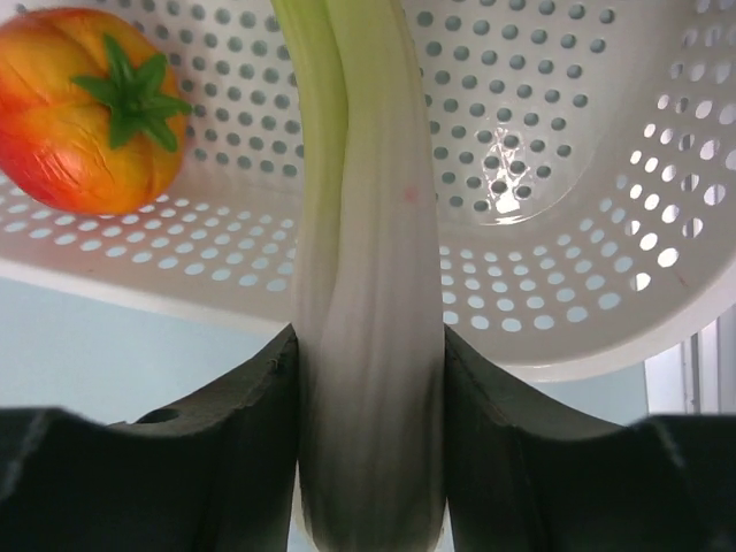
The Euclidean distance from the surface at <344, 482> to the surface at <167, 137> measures 6.7 inches.
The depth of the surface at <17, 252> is 8.4 inches.
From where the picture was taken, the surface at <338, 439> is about 4.2 inches away.
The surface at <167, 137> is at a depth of 7.9 inches.
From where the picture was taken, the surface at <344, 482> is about 4.1 inches away.
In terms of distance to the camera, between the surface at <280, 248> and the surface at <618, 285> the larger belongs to the surface at <280, 248>.
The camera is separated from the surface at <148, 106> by 7.6 inches.
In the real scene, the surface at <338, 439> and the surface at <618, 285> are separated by 5.0 inches, point to point.
